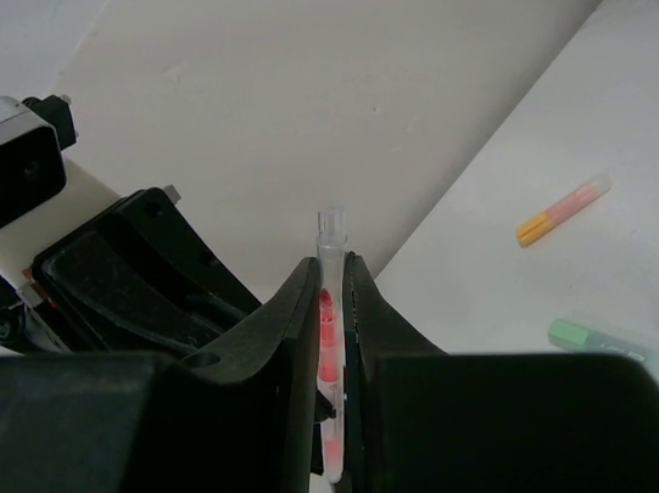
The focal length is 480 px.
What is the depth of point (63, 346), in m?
0.202
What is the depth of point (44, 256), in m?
0.191
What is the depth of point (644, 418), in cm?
3.1
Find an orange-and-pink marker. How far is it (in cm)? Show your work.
Position in the image: (565, 209)
Edges: (518, 240), (608, 178)
Size in pixels = sqrt((608 - 518)^2 + (240 - 178)^2) = 109 px
Actual size: about 11.8 cm
Distance = focal length * actual size / size in pixels = 480 * 11.8 / 109 = 52.0 cm
